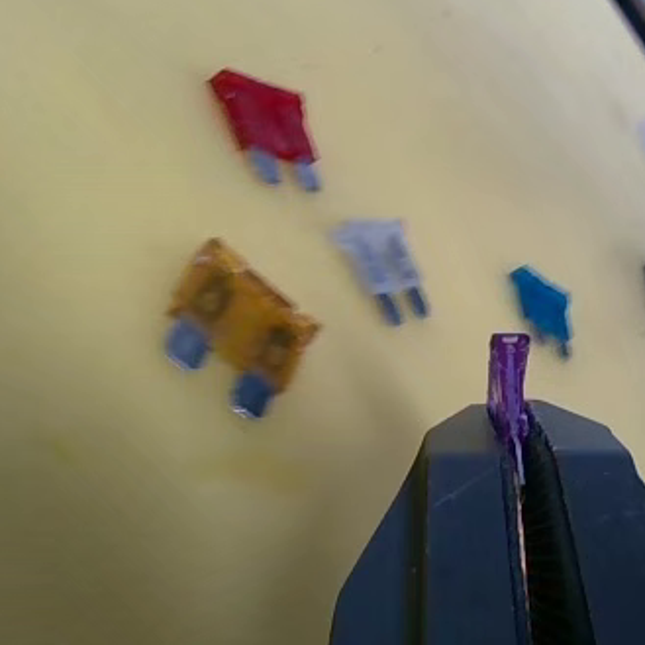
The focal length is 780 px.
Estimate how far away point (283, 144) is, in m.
0.15
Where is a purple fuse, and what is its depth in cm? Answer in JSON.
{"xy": [506, 383], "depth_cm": 10.4}
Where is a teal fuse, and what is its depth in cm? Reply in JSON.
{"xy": [540, 302], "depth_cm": 20.1}
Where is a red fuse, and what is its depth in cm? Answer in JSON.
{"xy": [263, 118], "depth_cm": 14.5}
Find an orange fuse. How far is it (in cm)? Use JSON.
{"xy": [242, 318], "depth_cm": 11.2}
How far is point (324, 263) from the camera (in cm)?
14.2
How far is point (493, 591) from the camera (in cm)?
6.4
